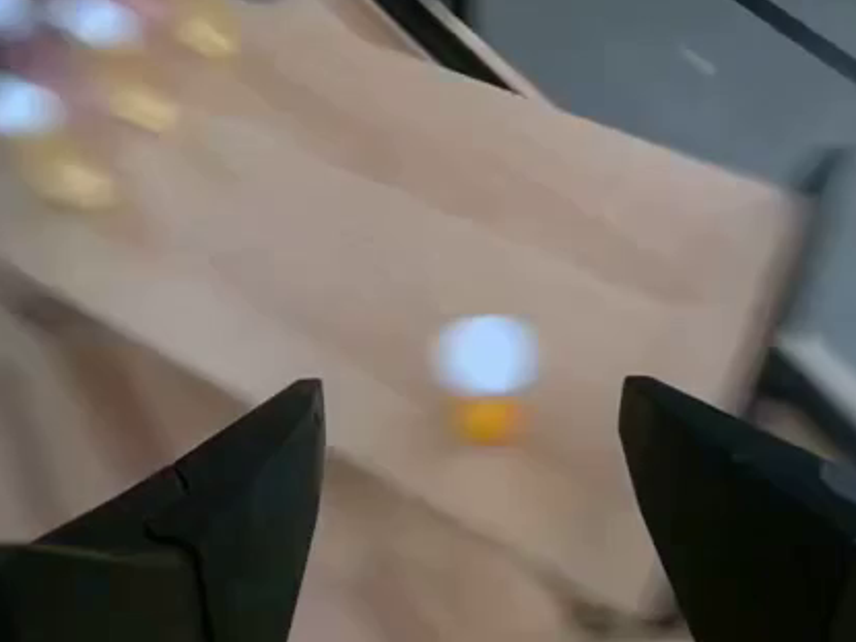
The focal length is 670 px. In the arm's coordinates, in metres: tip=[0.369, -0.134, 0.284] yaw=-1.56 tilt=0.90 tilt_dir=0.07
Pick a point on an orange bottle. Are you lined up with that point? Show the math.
Orange bottle: at (483, 376)
Where the gripper would land if it went straight down: (472, 598)
Gap right in the image ≈ 0.003 m
Gap up in the image ≈ 0.040 m
Image right, in the arm's axes = (cos(yaw), sin(yaw)) = (cos(-1.56), sin(-1.56)) = (0.011, -1.000)
Image up, in the arm's axes = (-sin(yaw), cos(yaw)) = (1.000, 0.011)
Move = gap right * image right + gap up * image up = 0.003 * (0.011, -1.000) + 0.040 * (1.000, 0.011) = (0.040, -0.003) m
New position = tip + move = (0.369, -0.134) + (0.040, -0.003) = (0.409, -0.137) m
Length of the move = sqrt(0.040^2 + (-0.003)^2) = 0.040 m
Lined up (within 0.02 m)? 0.040 >= 0.02, so no
